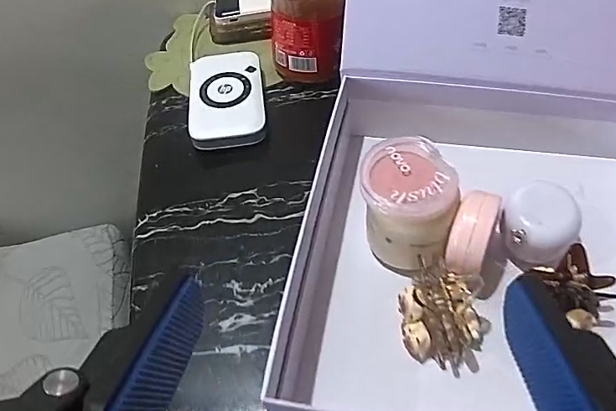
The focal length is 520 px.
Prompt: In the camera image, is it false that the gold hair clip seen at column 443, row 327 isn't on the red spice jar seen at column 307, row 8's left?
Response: no

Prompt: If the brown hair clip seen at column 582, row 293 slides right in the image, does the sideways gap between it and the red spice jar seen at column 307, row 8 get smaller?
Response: no

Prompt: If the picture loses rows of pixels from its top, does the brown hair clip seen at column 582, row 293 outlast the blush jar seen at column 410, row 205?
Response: yes

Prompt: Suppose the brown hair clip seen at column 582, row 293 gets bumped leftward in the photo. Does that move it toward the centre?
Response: yes

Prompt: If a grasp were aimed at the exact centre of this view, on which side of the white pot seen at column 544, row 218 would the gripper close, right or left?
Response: left

